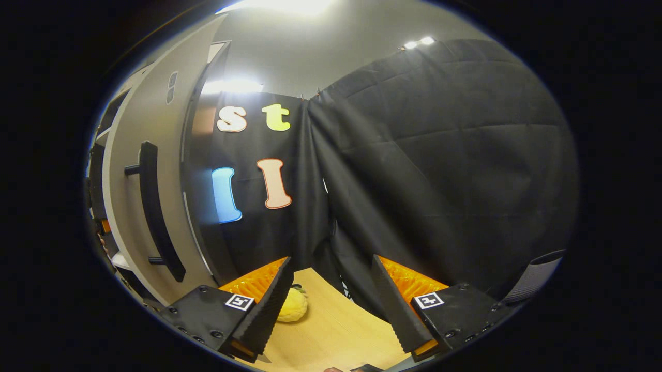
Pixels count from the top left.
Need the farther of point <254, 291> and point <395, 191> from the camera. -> I think point <395, 191>.
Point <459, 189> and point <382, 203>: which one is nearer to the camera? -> Should be point <459, 189>.
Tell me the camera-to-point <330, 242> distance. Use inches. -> Somewhere near 38.7 inches.
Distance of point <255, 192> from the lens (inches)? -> Estimated at 29.9 inches.
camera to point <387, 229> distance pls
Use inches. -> 28.5 inches.
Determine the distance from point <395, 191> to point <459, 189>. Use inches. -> ~10.9 inches
